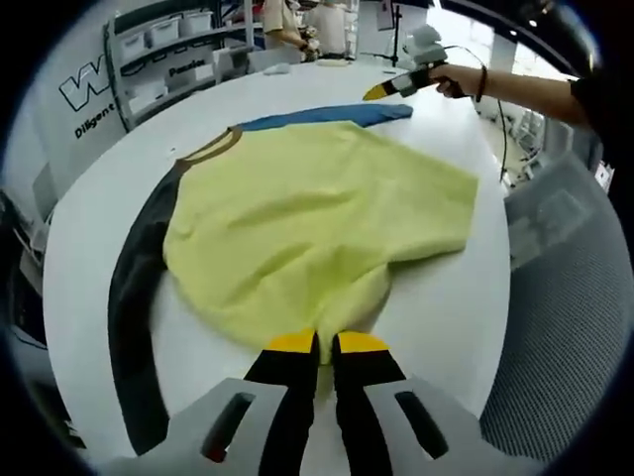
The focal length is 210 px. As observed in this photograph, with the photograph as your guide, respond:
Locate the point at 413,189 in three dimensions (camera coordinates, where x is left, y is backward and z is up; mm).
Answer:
(-108, -228, 57)

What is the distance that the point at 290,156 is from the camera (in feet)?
0.919

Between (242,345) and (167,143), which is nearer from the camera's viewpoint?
(242,345)

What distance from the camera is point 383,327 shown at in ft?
0.485

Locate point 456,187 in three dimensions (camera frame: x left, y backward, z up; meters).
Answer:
(-0.175, -0.230, 0.066)

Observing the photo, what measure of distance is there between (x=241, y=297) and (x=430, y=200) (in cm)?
22.0

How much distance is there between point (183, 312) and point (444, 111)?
2.612 ft

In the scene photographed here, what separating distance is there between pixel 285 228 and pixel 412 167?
189mm

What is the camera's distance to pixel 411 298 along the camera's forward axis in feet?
0.531

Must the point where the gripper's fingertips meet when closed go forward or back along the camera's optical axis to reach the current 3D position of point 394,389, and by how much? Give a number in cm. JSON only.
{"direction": "back", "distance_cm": 6.9}

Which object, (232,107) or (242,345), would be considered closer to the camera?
(242,345)

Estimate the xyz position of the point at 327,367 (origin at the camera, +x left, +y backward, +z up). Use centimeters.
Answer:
(-0.3, -12.4, -8.8)

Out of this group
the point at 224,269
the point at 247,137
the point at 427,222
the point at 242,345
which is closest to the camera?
the point at 242,345

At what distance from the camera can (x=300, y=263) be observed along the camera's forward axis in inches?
6.47

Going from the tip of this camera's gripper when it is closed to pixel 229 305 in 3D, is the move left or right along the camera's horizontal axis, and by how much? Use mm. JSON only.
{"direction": "left", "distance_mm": 70}

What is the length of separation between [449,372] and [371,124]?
1.376 feet

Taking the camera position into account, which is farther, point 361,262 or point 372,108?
point 372,108

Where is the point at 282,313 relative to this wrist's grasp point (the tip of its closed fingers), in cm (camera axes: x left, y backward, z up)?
(2.6, -1.8, -0.4)

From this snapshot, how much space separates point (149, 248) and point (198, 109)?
58.3cm

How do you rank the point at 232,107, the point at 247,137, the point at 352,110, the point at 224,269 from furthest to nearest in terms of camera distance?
the point at 232,107, the point at 352,110, the point at 247,137, the point at 224,269

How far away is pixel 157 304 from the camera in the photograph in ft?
0.494

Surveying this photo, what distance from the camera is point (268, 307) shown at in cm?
14.6

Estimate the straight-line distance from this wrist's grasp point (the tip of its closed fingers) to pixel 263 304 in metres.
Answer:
0.048

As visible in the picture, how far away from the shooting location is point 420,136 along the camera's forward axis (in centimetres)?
35.3

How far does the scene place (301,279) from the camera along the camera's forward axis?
156 millimetres

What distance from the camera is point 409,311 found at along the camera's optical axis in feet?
0.509

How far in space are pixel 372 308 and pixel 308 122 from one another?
0.346m
